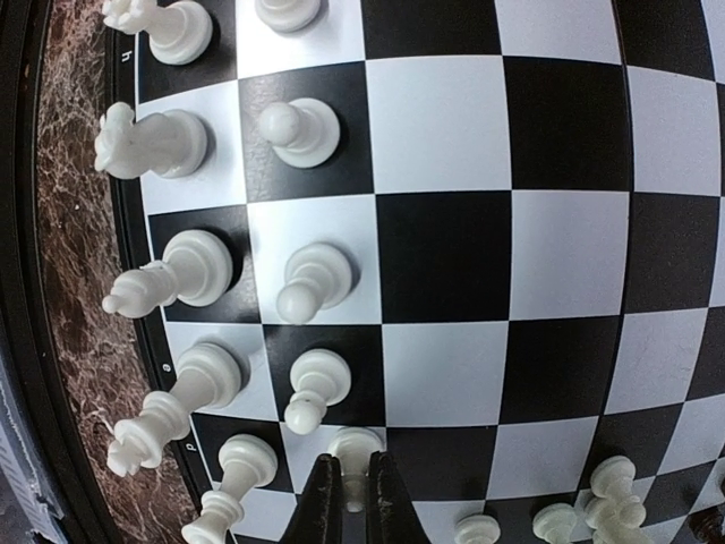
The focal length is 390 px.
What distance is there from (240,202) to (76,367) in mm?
124

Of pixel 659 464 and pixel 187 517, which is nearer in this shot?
pixel 659 464

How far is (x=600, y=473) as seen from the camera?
93mm

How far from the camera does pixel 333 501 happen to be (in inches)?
2.81

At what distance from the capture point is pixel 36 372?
14.9 cm

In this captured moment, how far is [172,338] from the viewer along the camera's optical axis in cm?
10.6

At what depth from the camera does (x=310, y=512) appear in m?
0.07

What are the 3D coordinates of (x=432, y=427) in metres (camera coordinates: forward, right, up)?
(0.100, 0.022, -0.043)

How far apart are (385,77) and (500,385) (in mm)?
81

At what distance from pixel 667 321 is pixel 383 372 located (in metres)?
0.08

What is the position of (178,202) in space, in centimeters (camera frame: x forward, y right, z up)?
(9.5, -4.6, 1.9)

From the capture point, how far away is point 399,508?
67 mm

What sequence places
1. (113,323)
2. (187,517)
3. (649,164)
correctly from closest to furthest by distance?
(649,164) → (113,323) → (187,517)

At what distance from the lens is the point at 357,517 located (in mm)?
114

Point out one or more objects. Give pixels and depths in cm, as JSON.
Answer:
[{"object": "white pawn", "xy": [357, 447], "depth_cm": 9.9}]

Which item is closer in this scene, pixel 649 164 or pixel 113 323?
pixel 649 164

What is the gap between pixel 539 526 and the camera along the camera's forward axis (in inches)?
3.95

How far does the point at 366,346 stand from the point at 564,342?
52mm
